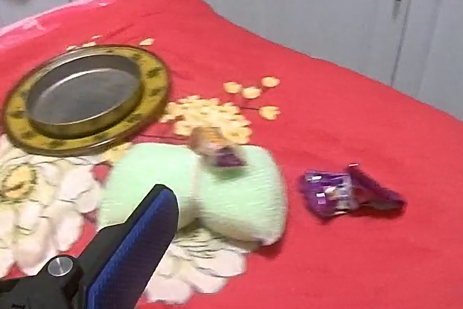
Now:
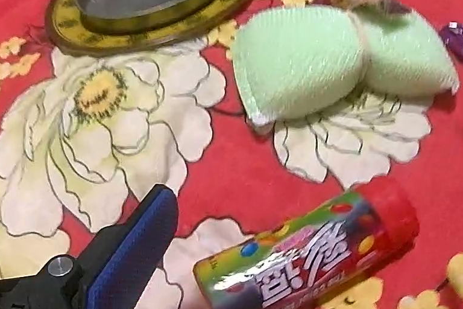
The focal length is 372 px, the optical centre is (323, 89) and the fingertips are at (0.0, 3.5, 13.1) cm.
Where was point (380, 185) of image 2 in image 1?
[155, 308]
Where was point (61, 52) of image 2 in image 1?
[6, 138]
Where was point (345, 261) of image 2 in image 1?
out of view
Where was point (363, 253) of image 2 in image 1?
out of view
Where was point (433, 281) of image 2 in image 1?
out of view
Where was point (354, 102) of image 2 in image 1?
[188, 234]
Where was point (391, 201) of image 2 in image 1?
out of view
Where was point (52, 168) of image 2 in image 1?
out of view
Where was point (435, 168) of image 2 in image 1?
[227, 306]
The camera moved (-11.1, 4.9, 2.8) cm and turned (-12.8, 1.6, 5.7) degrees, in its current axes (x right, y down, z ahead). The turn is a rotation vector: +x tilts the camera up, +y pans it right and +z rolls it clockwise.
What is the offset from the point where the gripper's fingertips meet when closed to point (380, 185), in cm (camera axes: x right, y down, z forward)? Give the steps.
Match in image 1: (155, 308)
Lens distortion: too large to triangulate
Estimated depth: about 15.4 cm
Right of the camera = (x - centre x) * depth / focal length = (380 - 323) * 15.4 / 372 = 2.4 cm
Down from the camera = (y - centre y) * depth / focal length = (185 - 89) * 15.4 / 372 = 4.0 cm
Offset = (right, down, depth) - fingertips = (2.4, 4.0, 15.4) - (0.0, 3.5, 13.1) = (2.4, 0.5, 2.3) cm
Between the fingers? no
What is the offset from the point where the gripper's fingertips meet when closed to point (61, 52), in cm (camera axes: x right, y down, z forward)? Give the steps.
Match in image 1: (6, 138)
Lens distortion: too large to triangulate
Estimated depth: about 22.7 cm
Right of the camera: about -19.7 cm
Down from the camera: about -2.7 cm
Offset = (right, down, depth) - fingertips = (-19.7, -2.7, 22.7) - (0.0, 3.5, 13.1) = (-19.7, -6.2, 9.6) cm
Between the fingers? no
